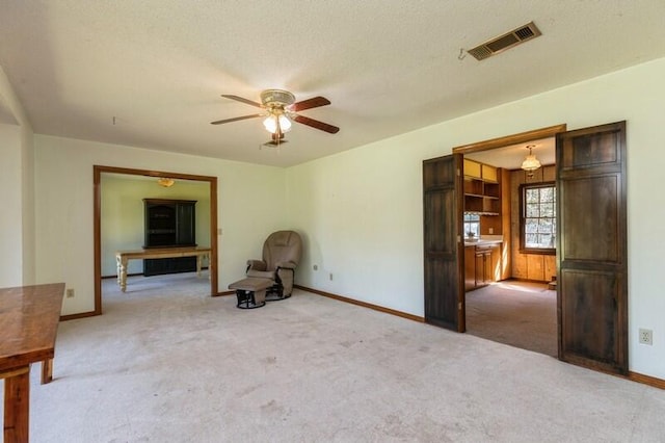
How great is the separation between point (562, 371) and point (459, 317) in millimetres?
1033

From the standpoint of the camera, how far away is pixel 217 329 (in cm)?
368

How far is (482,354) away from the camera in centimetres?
293

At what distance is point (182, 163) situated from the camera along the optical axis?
5.11m

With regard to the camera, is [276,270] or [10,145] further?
[276,270]

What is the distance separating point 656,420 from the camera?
1.94 m

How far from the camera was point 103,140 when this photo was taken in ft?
14.2

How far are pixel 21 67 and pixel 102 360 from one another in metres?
2.45

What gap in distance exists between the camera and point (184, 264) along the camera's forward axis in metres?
8.07

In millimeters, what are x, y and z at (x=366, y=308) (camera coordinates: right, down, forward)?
(492, 1264, 4590)

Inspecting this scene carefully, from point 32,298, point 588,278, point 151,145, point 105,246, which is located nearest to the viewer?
point 32,298

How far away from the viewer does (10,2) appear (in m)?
1.63

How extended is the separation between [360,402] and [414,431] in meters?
0.42

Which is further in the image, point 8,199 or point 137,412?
point 8,199

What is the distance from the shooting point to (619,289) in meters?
2.47

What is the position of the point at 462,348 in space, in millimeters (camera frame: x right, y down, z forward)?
(1266, 1235, 3059)

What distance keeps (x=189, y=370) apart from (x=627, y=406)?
10.5ft

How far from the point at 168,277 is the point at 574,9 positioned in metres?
8.09

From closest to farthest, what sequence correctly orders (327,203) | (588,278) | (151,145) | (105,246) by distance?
(588,278), (151,145), (327,203), (105,246)

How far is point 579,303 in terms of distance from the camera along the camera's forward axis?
267 centimetres

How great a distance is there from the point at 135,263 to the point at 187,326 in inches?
204

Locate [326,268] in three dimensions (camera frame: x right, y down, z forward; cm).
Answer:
(-10, 82, 547)

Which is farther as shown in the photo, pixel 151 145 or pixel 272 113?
pixel 151 145
